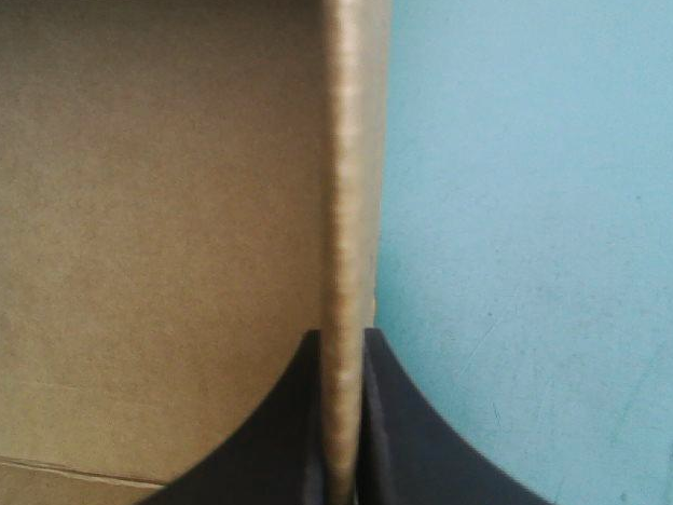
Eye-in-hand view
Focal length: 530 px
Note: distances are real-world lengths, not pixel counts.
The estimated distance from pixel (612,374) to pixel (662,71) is 19 cm.
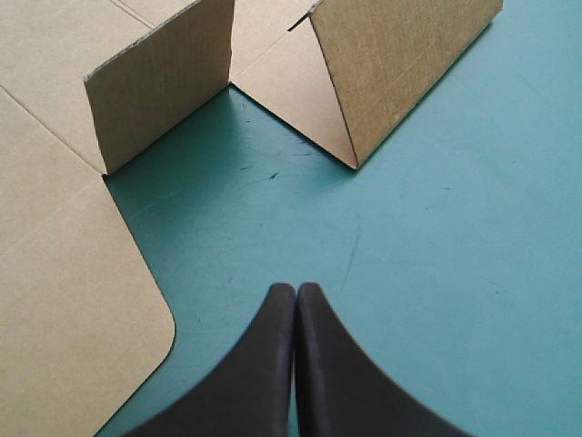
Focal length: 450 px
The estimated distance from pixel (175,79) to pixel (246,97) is 6 cm.
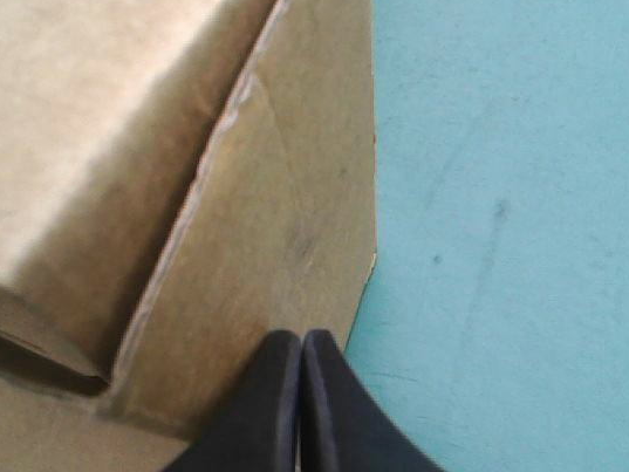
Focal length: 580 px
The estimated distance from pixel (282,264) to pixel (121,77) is 6 cm.
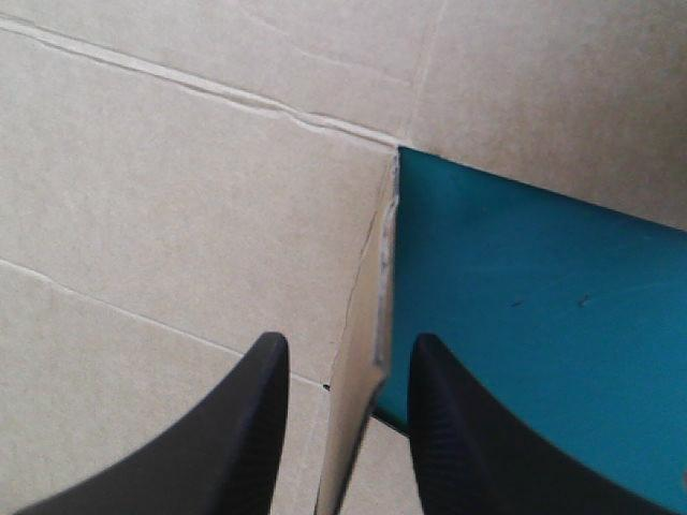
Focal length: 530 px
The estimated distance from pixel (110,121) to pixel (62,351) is 12 cm.
